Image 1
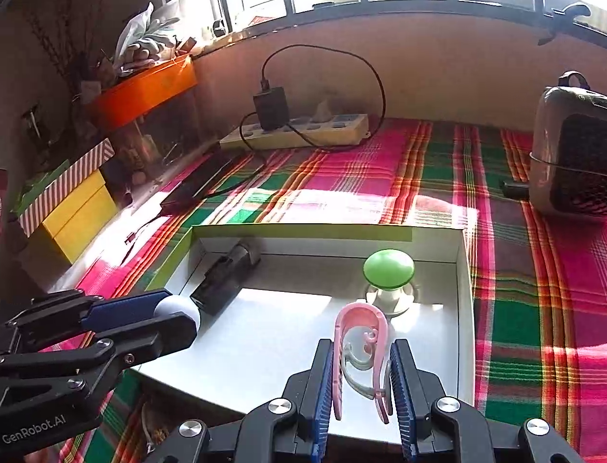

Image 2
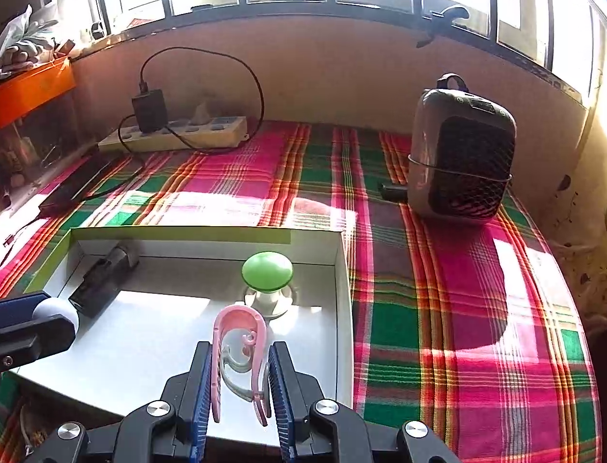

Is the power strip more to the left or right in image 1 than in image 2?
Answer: right
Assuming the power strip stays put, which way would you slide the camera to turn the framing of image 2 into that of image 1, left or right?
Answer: left
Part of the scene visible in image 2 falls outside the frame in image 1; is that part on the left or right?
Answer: right
